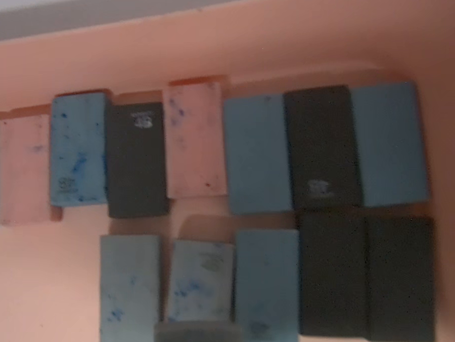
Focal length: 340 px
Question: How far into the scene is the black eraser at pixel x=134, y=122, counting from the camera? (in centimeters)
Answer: 14.2cm.

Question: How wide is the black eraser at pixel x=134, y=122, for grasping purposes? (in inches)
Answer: Looks like 1.0in.

